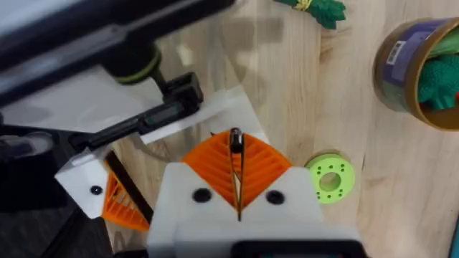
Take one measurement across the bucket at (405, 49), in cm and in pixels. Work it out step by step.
Physical size ≈ 13.1 cm
Edges: (416, 21), (416, 117)
Size in the image = 117 − 21 = 96 px
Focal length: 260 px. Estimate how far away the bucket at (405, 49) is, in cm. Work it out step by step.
Distance from the camera = focal length × physical size / size in the image = 260 × 13.1 / 96 = 35.5 cm
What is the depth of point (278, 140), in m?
0.42
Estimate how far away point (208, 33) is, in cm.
35.6
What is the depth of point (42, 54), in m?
0.07
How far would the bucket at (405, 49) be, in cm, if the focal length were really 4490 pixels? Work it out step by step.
Distance from the camera = focal length × physical size / size in the image = 4490 × 13.1 / 96 = 612.7 cm
